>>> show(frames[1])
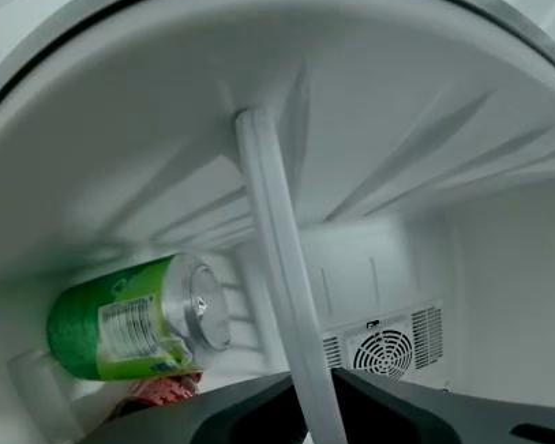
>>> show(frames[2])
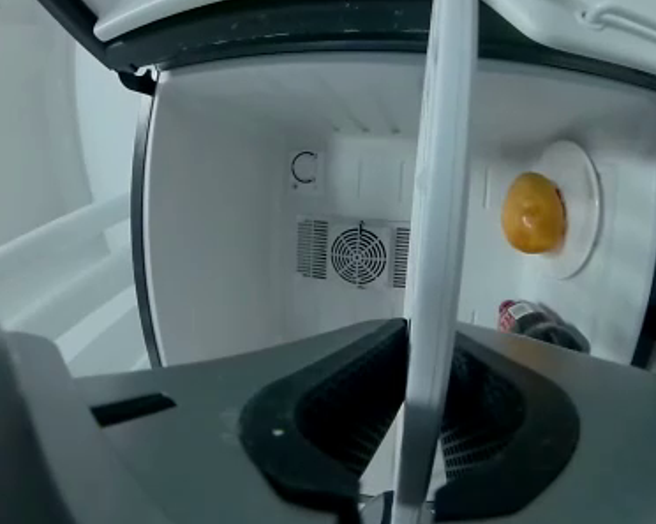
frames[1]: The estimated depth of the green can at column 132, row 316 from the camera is 78 mm.
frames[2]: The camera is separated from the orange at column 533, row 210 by 202 mm.
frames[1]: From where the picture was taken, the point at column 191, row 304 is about 90 mm away.
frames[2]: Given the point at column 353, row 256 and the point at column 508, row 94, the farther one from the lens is the point at column 353, row 256.
